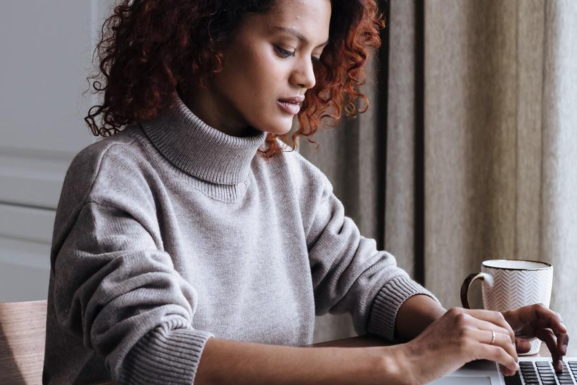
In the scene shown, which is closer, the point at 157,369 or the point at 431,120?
the point at 157,369

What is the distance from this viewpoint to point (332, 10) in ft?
4.92

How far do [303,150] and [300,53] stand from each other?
0.99 m

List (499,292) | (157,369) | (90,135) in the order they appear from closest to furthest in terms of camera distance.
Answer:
(157,369) → (499,292) → (90,135)

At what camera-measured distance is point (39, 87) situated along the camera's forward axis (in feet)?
7.22

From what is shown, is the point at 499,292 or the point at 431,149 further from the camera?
the point at 431,149

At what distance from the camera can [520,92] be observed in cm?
210

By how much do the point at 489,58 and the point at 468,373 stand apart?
3.48ft

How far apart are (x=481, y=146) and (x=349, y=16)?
766 millimetres

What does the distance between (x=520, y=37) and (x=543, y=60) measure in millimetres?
75

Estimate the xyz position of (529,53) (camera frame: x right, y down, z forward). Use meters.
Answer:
(0.46, -0.26, 2.07)

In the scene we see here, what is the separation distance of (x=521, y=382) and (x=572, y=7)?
3.30 ft

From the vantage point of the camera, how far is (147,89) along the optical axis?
1356mm

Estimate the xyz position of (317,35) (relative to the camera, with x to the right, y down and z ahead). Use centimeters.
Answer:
(4, -20, 137)

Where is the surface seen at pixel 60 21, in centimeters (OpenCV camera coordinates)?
(-46, -34, 215)

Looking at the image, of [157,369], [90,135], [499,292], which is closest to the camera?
[157,369]

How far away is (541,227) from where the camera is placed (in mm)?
2054

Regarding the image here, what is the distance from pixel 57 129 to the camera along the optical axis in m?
2.18

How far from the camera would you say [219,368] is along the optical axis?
1098 millimetres

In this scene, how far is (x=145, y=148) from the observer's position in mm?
1331

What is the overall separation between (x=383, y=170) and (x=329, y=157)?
0.12 metres

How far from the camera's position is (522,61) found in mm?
2083
